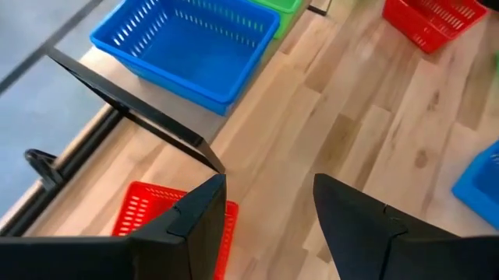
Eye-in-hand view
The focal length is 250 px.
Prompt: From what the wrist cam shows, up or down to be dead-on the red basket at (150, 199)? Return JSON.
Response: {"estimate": "down"}

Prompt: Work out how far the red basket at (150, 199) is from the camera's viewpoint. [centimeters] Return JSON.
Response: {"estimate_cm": 38.2}

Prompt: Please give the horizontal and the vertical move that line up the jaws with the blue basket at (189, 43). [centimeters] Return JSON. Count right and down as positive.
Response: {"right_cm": -8.4, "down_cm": -6.3}

